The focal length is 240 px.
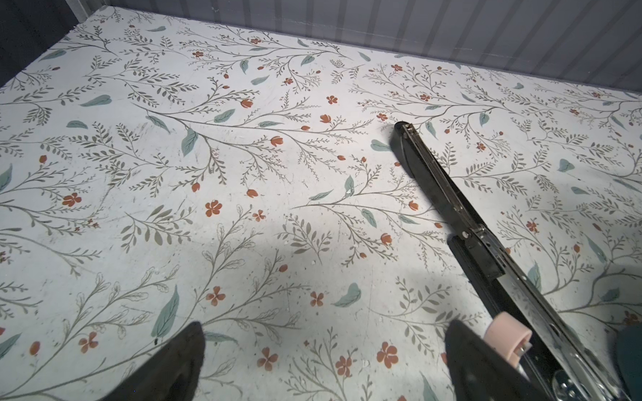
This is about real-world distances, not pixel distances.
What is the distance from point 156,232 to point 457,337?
0.242 meters

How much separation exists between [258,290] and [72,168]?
22.6 centimetres

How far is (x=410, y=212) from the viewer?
0.863 ft

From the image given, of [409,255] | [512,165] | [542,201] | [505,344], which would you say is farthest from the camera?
[512,165]

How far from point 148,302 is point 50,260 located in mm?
92

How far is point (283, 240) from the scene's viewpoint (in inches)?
9.18

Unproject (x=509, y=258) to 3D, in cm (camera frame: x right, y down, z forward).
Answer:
(16.8, 4.8, 21.6)

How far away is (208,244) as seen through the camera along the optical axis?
0.224 meters

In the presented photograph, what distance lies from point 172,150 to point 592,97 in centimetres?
67.7

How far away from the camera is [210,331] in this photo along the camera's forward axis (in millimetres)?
191

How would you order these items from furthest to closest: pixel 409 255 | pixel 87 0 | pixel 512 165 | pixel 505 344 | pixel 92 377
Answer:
pixel 87 0
pixel 512 165
pixel 409 255
pixel 92 377
pixel 505 344

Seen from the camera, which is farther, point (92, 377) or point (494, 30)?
point (494, 30)

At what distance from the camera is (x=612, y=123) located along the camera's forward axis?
38.9cm

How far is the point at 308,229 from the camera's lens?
0.242 m

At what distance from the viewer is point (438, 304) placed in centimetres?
21.8

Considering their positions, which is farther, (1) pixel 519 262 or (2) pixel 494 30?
(2) pixel 494 30

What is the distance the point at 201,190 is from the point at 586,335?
0.383 m

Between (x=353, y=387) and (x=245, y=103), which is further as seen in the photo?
(x=245, y=103)

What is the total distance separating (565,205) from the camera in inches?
11.48

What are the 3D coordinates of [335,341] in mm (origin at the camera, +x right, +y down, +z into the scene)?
(11, 105, 195)

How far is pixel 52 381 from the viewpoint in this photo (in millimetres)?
167

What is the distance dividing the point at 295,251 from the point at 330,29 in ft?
1.347

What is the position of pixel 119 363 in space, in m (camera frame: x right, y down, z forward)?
(-0.142, 0.108, 0.176)
